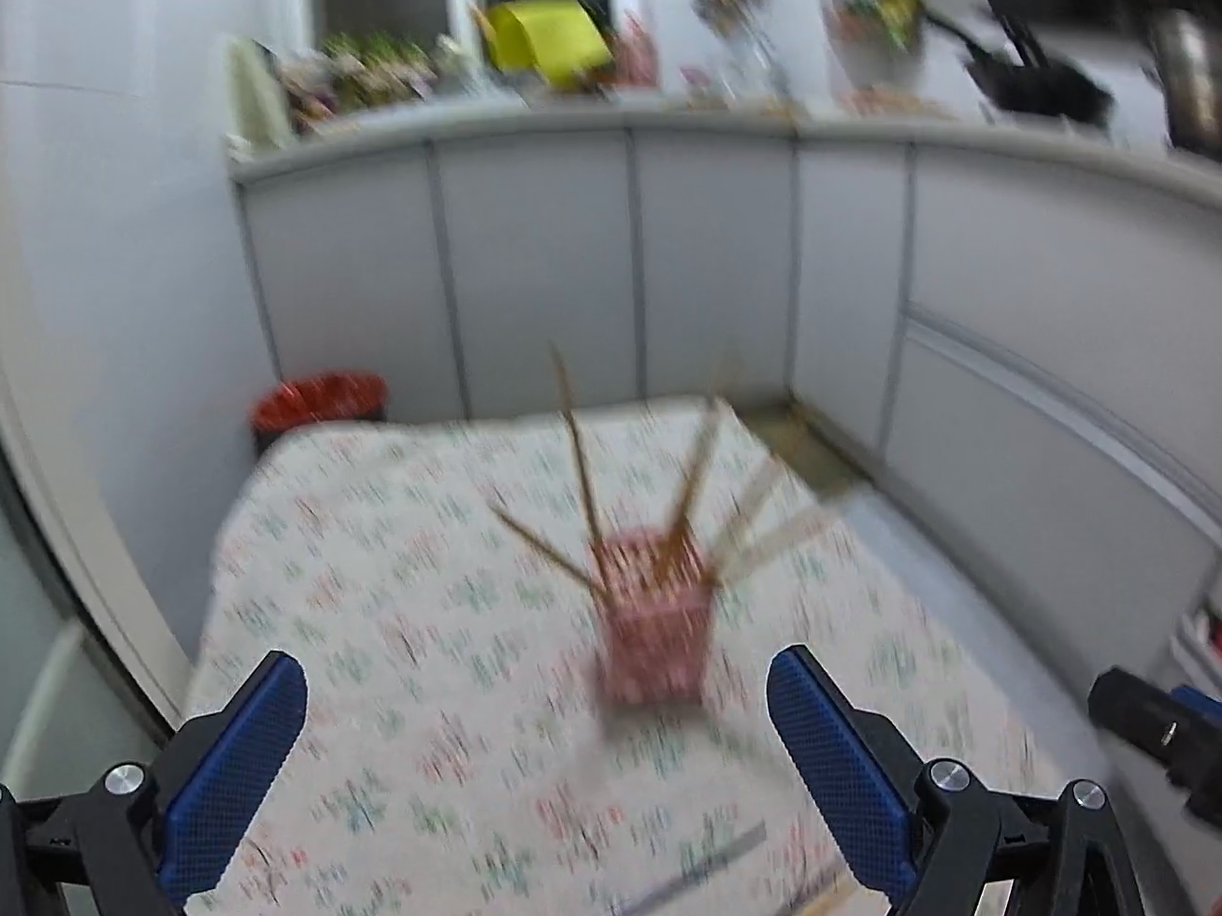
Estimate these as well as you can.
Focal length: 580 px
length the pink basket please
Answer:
119 mm
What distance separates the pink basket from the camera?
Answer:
339 mm
